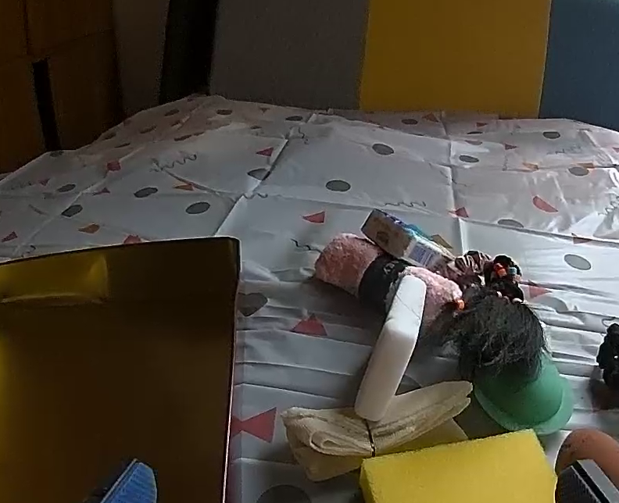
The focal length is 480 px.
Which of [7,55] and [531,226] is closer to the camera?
[531,226]

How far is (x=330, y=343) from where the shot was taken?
13.53 inches

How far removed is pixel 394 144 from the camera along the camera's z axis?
0.707m

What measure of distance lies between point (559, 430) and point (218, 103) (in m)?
0.855

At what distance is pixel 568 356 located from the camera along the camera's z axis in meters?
0.333

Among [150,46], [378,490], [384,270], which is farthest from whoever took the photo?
[150,46]

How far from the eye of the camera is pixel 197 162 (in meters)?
0.657

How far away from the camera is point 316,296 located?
389 mm

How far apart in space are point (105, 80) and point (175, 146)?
950mm

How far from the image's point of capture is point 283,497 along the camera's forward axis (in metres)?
0.235

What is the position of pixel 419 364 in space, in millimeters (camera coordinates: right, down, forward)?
(77, 79, 326)

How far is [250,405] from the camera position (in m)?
0.293

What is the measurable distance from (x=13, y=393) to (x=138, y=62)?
4.692ft

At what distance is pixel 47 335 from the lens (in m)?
0.356

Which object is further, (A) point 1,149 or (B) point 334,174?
(A) point 1,149

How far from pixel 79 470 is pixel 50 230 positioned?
362 millimetres

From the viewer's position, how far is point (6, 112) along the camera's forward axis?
1.058 m

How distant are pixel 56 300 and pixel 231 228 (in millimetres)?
191

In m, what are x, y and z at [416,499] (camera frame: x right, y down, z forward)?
(0.050, 0.117, 0.203)

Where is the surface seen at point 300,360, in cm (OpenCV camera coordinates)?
(-0.7, 7.5, 32.9)

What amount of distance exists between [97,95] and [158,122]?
680 millimetres

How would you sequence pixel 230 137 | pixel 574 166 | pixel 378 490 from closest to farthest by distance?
pixel 378 490 → pixel 574 166 → pixel 230 137

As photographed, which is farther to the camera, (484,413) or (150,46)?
(150,46)
